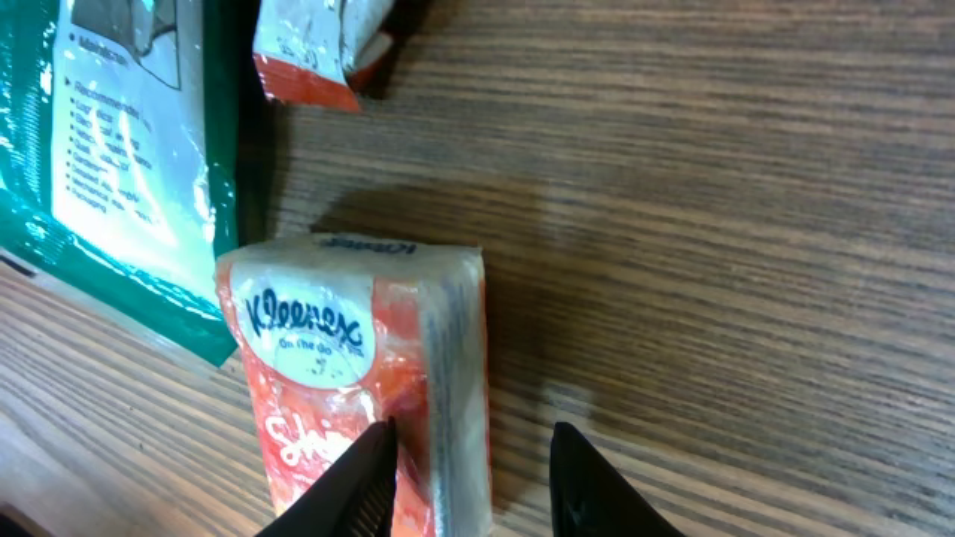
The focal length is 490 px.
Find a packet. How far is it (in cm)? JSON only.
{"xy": [352, 308], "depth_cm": 8.7}
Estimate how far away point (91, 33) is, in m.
0.115
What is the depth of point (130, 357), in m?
0.181
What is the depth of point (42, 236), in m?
0.146
